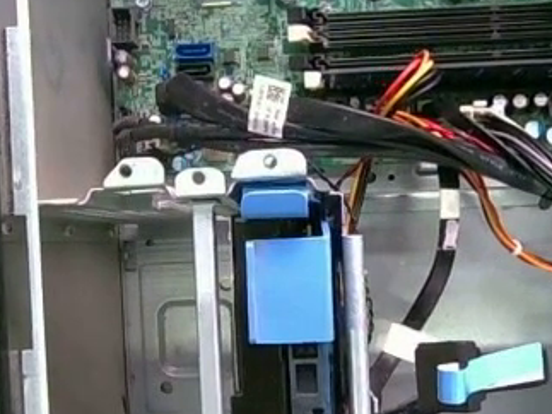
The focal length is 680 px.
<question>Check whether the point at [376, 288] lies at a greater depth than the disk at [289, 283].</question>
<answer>yes</answer>
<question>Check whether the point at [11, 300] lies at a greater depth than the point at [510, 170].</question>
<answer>no</answer>
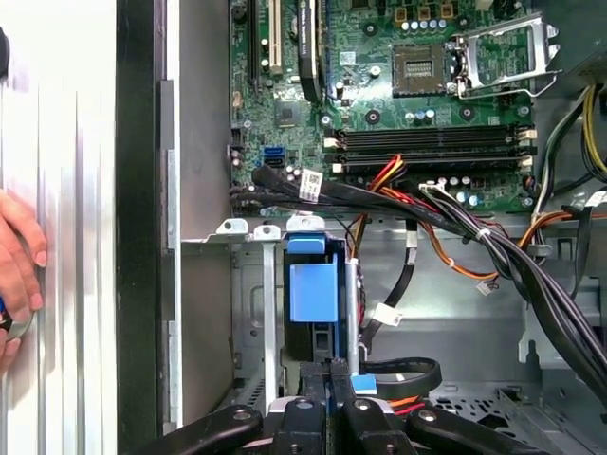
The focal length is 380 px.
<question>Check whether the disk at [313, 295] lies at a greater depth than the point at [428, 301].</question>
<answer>no</answer>
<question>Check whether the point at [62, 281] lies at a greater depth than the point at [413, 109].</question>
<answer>yes</answer>
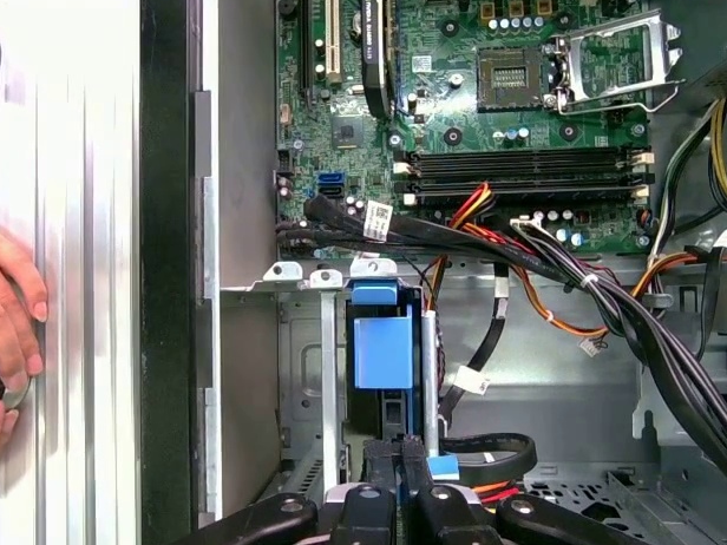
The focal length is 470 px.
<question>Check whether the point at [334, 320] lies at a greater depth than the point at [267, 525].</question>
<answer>yes</answer>
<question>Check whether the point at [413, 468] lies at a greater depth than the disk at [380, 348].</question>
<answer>no</answer>
